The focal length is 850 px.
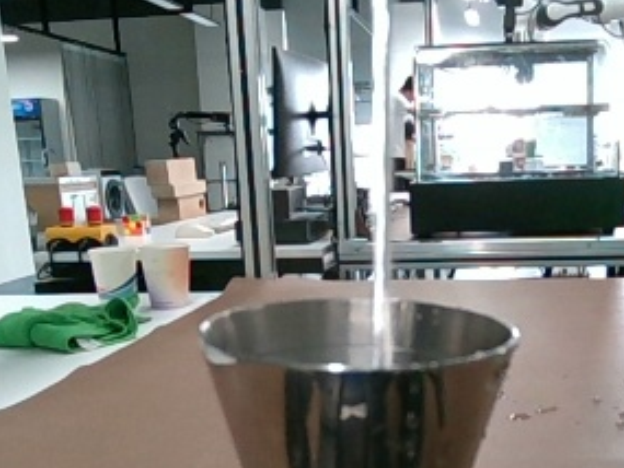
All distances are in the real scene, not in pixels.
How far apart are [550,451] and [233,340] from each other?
0.450 metres

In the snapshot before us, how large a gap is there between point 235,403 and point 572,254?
174.6 cm

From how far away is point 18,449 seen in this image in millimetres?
610

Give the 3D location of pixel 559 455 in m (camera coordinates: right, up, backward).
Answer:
(0.159, -0.143, -0.522)

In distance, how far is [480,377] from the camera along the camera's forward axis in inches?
4.38

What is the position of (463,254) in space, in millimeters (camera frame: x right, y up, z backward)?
(323, -45, -1796)

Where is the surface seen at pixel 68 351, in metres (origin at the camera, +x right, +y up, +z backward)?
(-0.268, -0.133, -0.971)

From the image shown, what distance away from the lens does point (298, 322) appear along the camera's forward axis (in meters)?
0.141

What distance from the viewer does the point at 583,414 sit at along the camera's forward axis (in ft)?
1.973

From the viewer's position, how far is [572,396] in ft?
2.124

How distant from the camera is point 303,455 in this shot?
110 millimetres

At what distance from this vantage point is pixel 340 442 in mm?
108

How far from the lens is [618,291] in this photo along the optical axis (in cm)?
110.2

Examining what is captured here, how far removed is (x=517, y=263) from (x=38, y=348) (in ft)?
3.599

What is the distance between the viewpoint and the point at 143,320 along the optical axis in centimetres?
114.2
